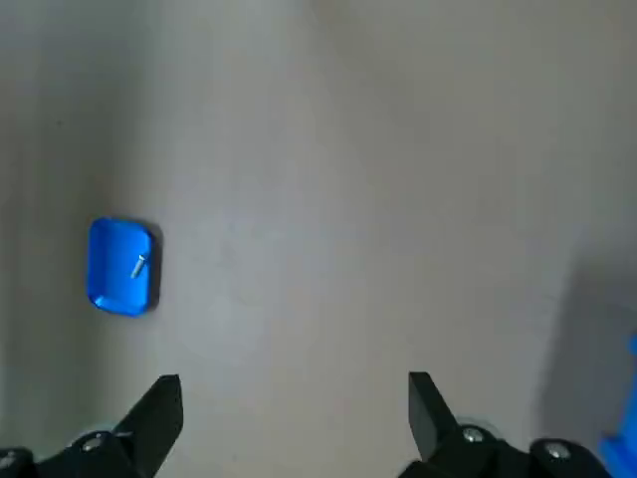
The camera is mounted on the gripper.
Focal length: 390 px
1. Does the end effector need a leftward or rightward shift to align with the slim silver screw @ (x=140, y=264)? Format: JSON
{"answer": "left"}
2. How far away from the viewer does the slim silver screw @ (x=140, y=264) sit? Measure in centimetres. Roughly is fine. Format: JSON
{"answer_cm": 43}
